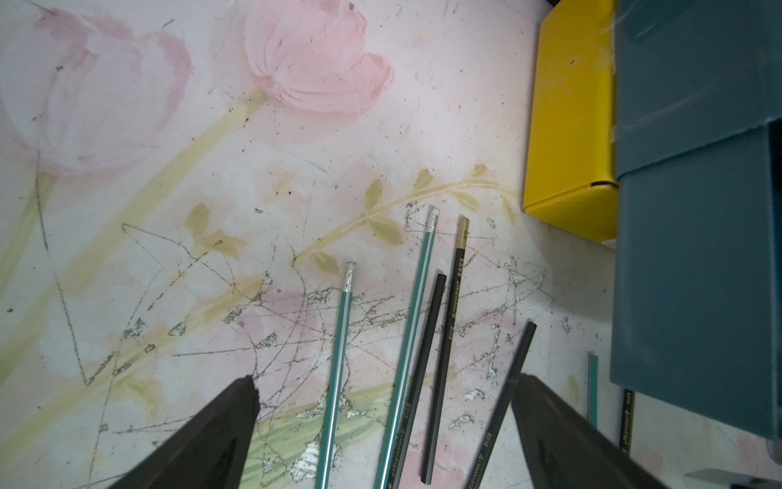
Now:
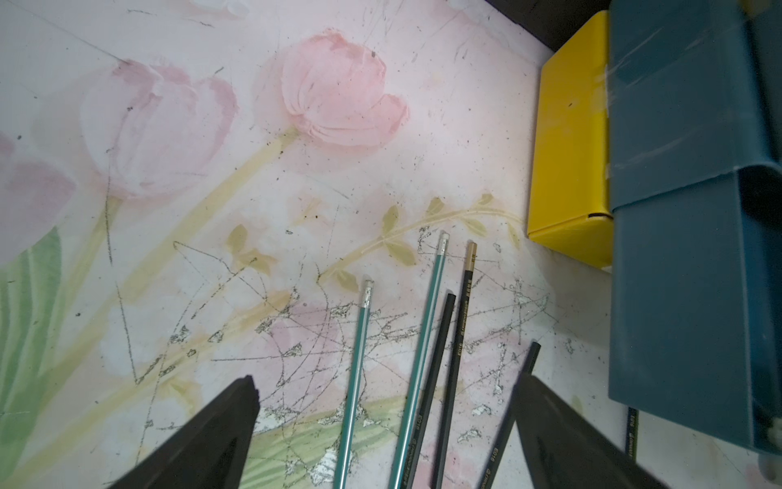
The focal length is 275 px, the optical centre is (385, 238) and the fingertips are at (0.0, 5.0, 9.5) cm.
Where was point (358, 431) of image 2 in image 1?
[341, 423]
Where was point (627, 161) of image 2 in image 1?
[636, 121]
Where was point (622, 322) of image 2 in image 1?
[626, 300]
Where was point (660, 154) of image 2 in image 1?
[675, 110]
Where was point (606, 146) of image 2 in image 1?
[612, 106]
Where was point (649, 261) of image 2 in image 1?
[659, 233]
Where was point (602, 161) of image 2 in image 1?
[608, 123]
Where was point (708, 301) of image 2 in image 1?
[728, 276]
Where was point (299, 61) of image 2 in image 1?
[264, 13]
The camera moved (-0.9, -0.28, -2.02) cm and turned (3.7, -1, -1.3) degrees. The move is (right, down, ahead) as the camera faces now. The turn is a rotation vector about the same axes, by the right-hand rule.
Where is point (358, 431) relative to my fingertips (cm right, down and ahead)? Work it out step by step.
Match in image 1: (341, 423)
Lens distortion: small
With the camera's turn undone = (341, 423) rotated by (-3.7, 1, 1.3) degrees = (339, 448)
Disparity in x = 339 − 358 = -19 px
Pixels from centre = 339 − 385 = -46 px
Depth = (focal length × move right − pixels from centre × move ahead) / disparity = (275 × (-0.9) − (-46) × (-2.02)) / (-19) = (-247.5 − 92.92) / (-19) = -340.42 / (-19) = 17.9 cm
Right of the camera ≈ -1.8 cm
Down from the camera ≈ 11.8 cm
Offset = (right, down, depth) − fingertips = (-1.8, 11.8, 17.9) − (0.0, 5.0, 9.5) = (-1.8, 6.8, 8.4) cm
Between the fingers? no
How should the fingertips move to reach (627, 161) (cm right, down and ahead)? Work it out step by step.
Match in image 1: (636, 121)
Lens distortion: small, but non-square pixels can throw off triangulation
Estimated depth ≈ 19.5 cm
Right of the camera ≈ 17.2 cm
Down from the camera ≈ -5.1 cm
Offset = (right, down, depth) − fingertips = (17.2, -5.1, 19.5) − (0.0, 5.0, 9.5) = (17.2, -10.1, 10.0) cm
Between the fingers? no
